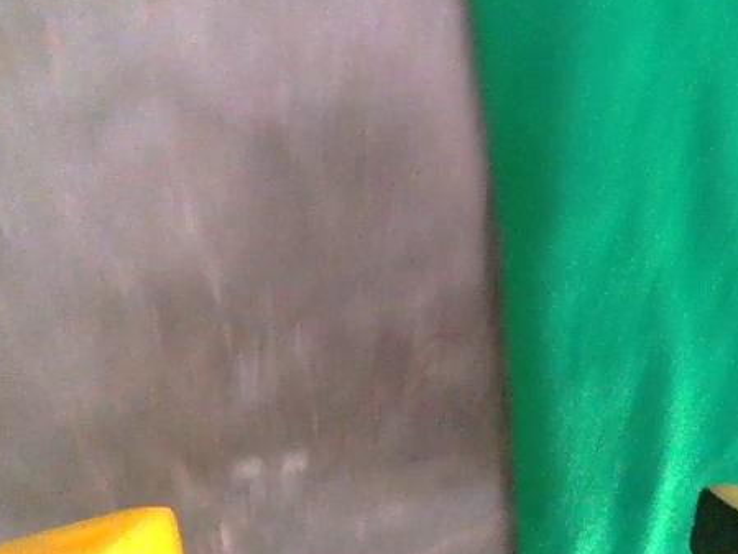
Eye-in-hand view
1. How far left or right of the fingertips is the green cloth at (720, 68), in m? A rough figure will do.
It comes to 0.05 m right.
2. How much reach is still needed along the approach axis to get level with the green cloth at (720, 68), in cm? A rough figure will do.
5 cm ahead.
